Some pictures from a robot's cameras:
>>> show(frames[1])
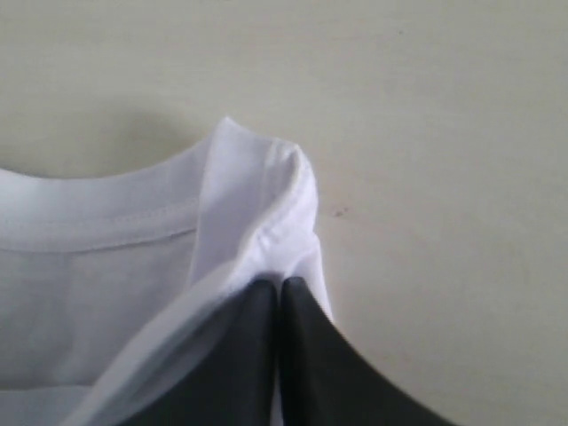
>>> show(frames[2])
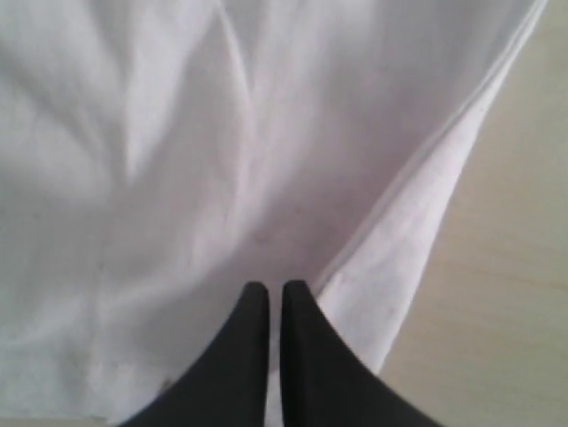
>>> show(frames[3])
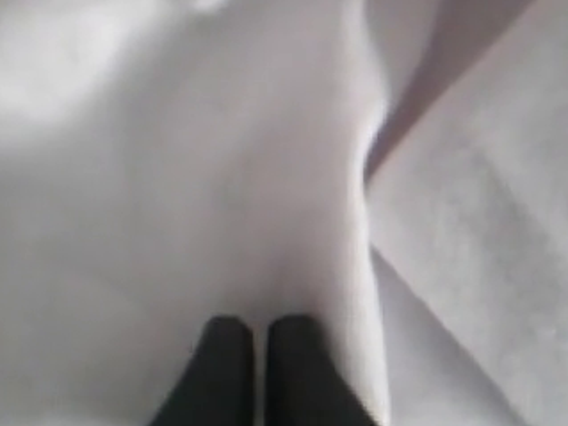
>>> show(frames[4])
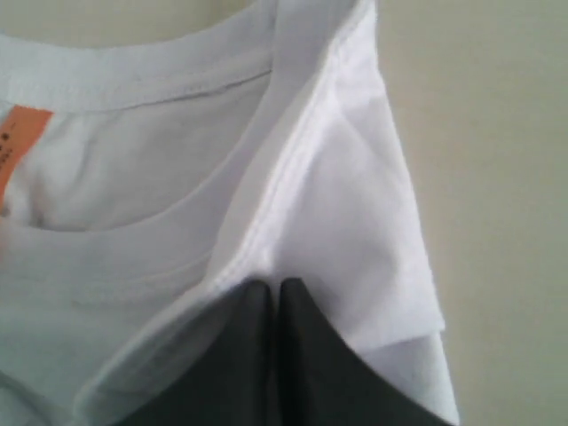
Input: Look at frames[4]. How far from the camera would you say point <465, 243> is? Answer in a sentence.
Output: Measured from the camera, point <465, 243> is 12.4 centimetres away.
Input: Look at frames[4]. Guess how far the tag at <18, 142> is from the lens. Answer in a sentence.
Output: Along the camera's viewing axis, the tag at <18, 142> is 14.7 centimetres out.
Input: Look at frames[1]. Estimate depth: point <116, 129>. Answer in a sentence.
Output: Point <116, 129> sits 14.7 centimetres from the camera.
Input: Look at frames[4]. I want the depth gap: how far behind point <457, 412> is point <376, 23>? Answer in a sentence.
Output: Point <376, 23> sits deeper in the scene than point <457, 412>, by 2.9 centimetres.
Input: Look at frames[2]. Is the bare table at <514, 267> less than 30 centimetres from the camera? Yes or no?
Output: Yes.
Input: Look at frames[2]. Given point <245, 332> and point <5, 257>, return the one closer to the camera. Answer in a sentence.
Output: For point <245, 332> versus point <5, 257>, closer to the camera is point <245, 332>.
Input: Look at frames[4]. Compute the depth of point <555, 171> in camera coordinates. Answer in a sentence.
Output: The camera's distance to point <555, 171> comes out to 12.4 centimetres.
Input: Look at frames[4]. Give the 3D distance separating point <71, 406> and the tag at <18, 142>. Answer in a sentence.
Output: The distance separating point <71, 406> and the tag at <18, 142> is roughly 8.5 centimetres.
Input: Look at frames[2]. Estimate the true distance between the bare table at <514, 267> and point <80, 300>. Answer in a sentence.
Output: distance from the bare table at <514, 267> to point <80, 300> is roughly 13.9 centimetres
